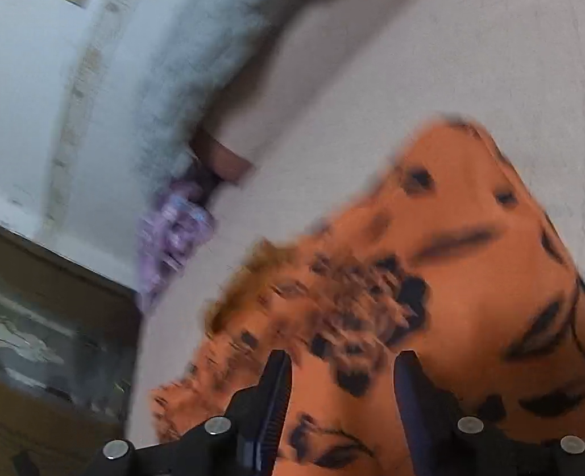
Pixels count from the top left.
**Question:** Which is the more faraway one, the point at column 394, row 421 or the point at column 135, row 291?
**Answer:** the point at column 135, row 291

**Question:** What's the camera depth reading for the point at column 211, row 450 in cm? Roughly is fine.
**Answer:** 7 cm

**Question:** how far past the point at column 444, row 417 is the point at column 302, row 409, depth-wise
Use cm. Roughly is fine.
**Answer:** 11 cm

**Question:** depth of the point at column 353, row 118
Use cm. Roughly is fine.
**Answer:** 41 cm

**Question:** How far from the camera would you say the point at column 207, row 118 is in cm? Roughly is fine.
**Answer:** 66 cm

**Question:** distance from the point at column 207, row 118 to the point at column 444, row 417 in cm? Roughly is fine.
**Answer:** 68 cm

